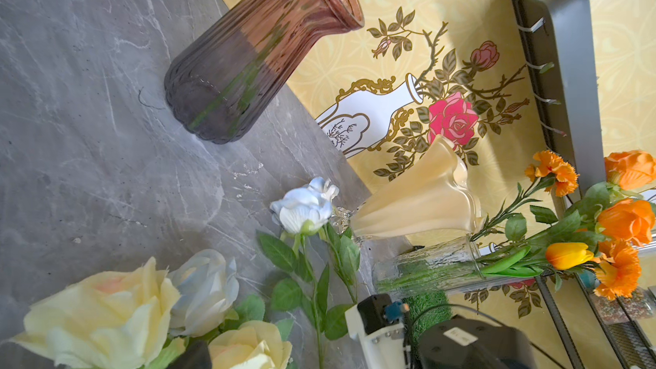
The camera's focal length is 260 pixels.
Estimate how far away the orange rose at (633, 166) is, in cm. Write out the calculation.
Physical size ≈ 5.6 cm
Edge pixels: (631, 151), (636, 188)
Apparent size = √((636 − 631)² + (188 − 151)²) = 37 px
Distance from the camera = focal length × physical size ÷ apparent size = 260 × 5.6 ÷ 37 = 39.4 cm
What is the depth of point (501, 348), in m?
0.160
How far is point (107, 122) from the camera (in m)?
0.239
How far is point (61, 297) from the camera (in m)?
0.130
